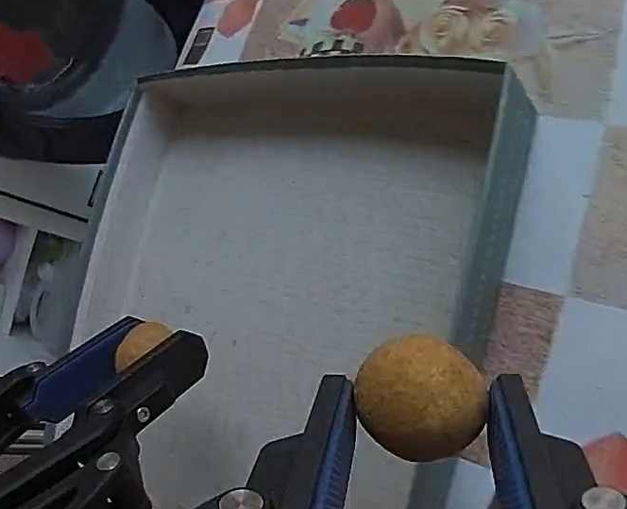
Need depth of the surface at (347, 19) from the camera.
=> about 265 mm
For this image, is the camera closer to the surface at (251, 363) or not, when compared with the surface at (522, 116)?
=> no
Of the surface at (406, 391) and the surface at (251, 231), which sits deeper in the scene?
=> the surface at (251, 231)
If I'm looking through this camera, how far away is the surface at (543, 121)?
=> about 196 mm
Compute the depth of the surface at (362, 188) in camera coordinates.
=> about 233 mm
